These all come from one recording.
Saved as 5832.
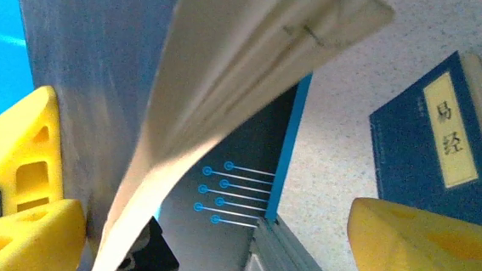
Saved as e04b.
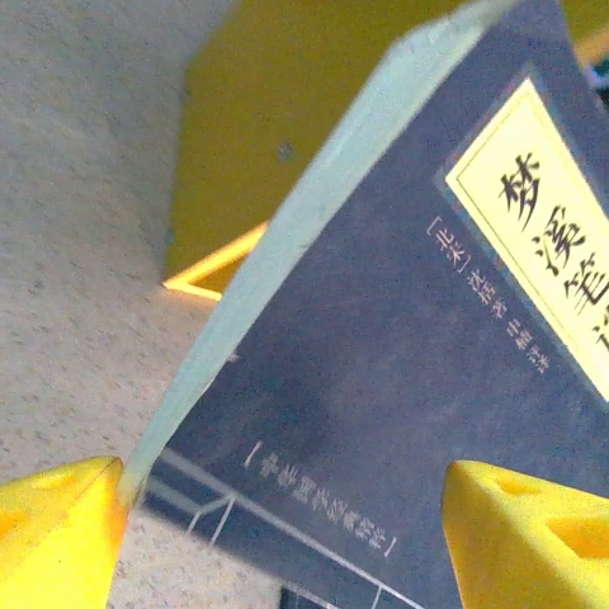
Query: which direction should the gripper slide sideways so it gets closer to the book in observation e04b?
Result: right
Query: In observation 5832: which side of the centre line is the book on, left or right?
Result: right
